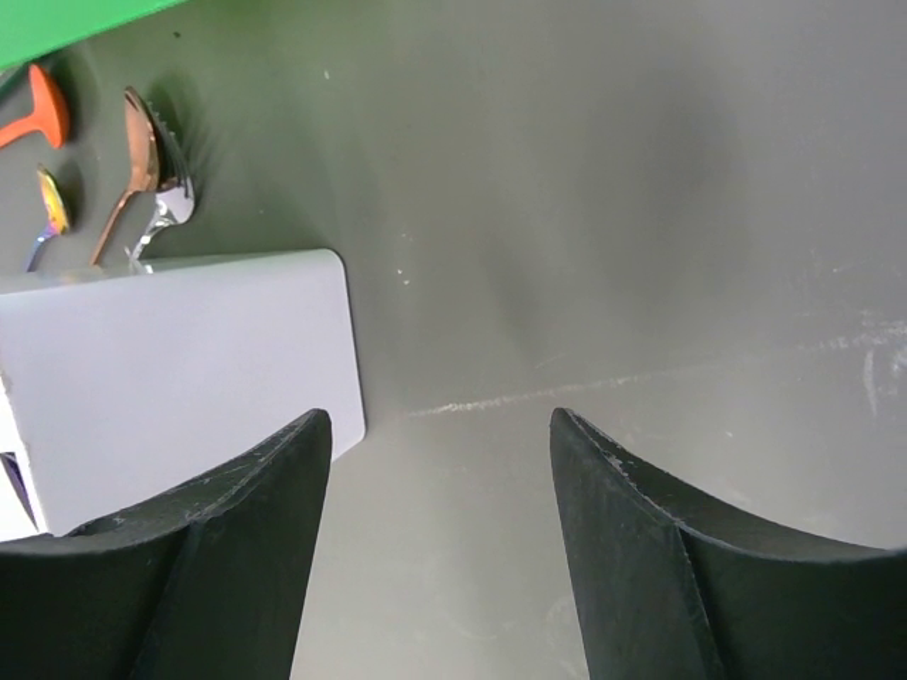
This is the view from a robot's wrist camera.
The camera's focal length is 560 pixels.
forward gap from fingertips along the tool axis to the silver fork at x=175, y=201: 14.9 cm
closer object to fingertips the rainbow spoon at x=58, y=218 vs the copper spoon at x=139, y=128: the copper spoon
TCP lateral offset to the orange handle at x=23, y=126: 24.3 cm to the left
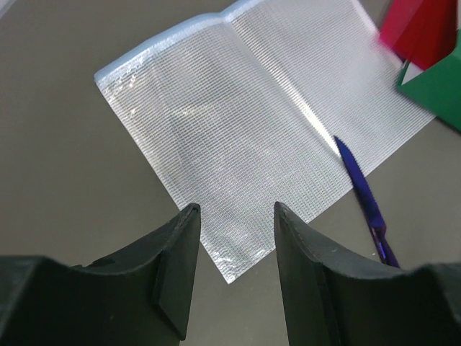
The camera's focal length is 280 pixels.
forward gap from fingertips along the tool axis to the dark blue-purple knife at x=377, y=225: 7.5 cm
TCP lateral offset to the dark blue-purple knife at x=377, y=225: 15.6 cm to the right
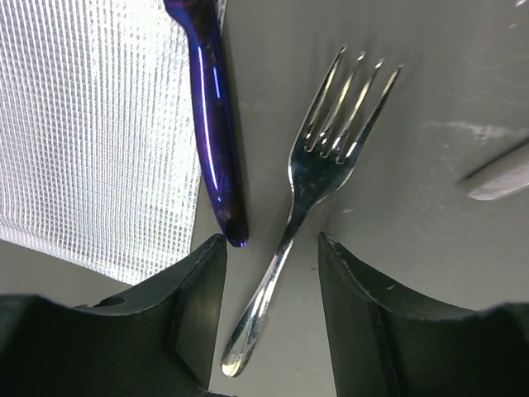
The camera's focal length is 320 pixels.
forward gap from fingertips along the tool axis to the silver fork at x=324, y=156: 1.9 cm
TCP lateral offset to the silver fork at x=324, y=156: 2.2 cm to the right
